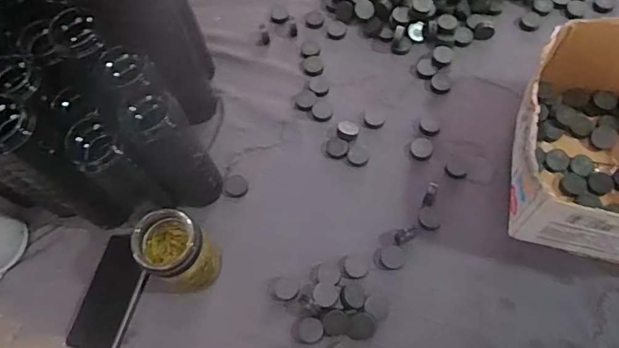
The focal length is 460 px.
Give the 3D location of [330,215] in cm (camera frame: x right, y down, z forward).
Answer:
(3.1, 6.0, 67.1)

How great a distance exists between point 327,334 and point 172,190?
27.7cm

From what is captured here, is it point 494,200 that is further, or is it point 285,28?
point 285,28

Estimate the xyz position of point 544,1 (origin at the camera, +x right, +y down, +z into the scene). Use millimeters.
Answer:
(412, -302, 809)

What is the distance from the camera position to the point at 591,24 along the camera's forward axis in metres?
0.610

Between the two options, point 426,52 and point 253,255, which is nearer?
point 253,255

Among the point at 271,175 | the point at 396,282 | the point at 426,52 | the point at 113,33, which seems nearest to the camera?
the point at 113,33

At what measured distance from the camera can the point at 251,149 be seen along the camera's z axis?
72.8 cm

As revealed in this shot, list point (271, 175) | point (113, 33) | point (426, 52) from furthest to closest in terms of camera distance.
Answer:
point (426, 52), point (271, 175), point (113, 33)

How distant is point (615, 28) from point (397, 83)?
0.993ft

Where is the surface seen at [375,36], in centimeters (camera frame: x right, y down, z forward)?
(11.6, -24.1, 80.7)

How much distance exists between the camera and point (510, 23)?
81.0 centimetres

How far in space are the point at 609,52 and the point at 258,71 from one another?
52.3cm

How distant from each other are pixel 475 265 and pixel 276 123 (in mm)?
368

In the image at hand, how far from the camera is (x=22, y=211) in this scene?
678mm

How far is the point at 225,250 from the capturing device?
0.649 metres

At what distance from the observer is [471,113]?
743 millimetres

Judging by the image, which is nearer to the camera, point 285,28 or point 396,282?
point 396,282

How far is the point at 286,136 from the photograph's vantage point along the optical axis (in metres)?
0.738

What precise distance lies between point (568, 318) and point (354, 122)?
15.57 inches

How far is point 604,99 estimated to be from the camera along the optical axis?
697 millimetres

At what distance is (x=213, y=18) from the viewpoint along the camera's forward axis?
2.717ft

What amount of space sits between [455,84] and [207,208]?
449 mm
